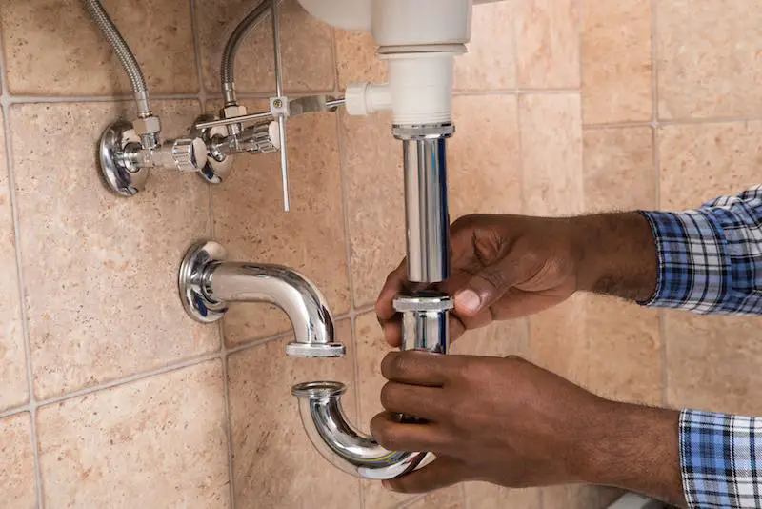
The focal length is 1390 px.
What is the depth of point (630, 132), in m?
1.61
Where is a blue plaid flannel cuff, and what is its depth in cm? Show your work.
Location: (690, 261)
Endpoints: (679, 213), (701, 313)
Size in the image = sqrt((701 - 679)^2 + (313 - 213)^2) = 102 px
True size ≈ 9.5 cm
Distance from the camera = focal length * true size / size in the image = 1390 * 9.5 / 102 = 129.5 cm
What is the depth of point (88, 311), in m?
1.02
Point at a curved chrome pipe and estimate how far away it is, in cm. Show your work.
Location: (331, 411)
Endpoints: (333, 464), (440, 295)
Size in the image = sqrt((440 - 333)^2 + (464 - 295)^2) = 200 px
True size ≈ 14.9 cm
Distance from the camera = focal length * true size / size in the image = 1390 * 14.9 / 200 = 103.6 cm
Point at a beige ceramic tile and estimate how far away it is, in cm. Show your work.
Location: (102, 250)
Endpoints: (79, 104), (122, 376)
Size in the image = sqrt((122 - 79)^2 + (376 - 104)^2) = 275 px
True size ≈ 20.4 cm
Distance from the camera = focal length * true size / size in the image = 1390 * 20.4 / 275 = 103.1 cm
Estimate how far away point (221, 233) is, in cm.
112.1
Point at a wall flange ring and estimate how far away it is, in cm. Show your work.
Location: (197, 282)
Endpoints: (201, 241), (201, 322)
Size in the image = 322 - 241 = 81 px
True size ≈ 6.4 cm
Distance from the camera = focal length * true size / size in the image = 1390 * 6.4 / 81 = 109.8 cm
